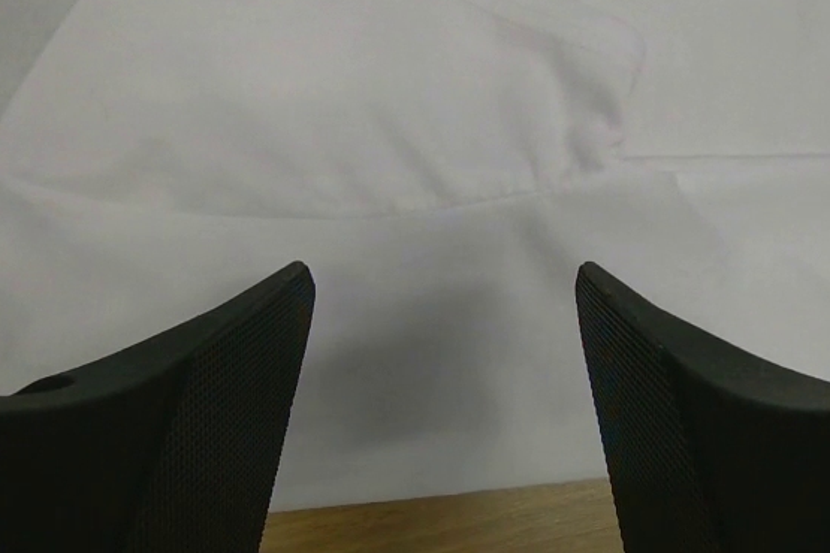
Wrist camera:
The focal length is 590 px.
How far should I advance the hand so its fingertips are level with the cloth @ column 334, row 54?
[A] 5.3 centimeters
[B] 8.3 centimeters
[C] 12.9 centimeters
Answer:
B
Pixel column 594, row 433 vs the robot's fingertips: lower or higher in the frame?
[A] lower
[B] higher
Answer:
A
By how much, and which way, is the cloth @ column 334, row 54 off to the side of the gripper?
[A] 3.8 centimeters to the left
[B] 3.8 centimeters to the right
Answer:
A
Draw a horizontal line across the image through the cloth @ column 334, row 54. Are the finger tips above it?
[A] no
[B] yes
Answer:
A
